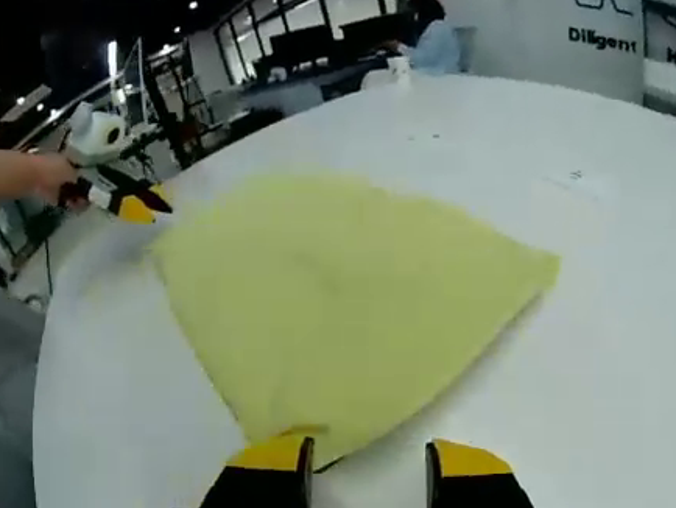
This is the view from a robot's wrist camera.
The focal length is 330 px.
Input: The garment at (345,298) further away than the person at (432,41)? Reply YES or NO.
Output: NO
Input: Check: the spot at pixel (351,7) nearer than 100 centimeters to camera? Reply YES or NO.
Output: NO
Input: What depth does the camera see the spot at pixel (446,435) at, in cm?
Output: 12.8 centimeters
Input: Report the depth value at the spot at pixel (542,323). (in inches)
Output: 6.3 inches
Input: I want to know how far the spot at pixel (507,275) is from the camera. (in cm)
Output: 19.2 centimeters
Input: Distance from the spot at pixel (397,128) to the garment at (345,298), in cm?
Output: 37.8 centimeters
